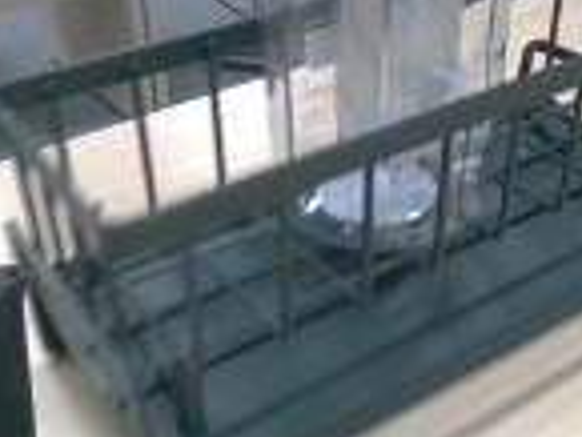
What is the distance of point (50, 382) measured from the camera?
0.308m

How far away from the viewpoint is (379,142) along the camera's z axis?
249 mm

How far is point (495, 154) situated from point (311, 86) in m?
0.124

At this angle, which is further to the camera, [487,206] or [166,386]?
[487,206]

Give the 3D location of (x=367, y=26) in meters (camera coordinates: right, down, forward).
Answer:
(0.022, -0.054, 0.249)

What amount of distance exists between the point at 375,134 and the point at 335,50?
0.029m

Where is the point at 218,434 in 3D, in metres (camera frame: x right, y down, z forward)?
(-0.022, 0.066, 0.261)

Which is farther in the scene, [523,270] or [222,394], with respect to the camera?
[523,270]

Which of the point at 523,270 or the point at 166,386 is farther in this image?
the point at 523,270

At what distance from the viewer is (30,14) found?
2.491 meters

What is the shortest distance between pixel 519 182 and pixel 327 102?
4.91 inches

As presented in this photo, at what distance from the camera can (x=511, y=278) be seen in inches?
12.83

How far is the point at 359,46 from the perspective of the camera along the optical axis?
25.3cm

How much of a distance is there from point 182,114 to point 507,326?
9.42 inches

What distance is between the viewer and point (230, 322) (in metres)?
0.291

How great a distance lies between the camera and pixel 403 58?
0.831 feet

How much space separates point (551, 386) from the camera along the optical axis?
305 mm

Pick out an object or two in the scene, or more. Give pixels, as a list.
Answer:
- basket (383,250)
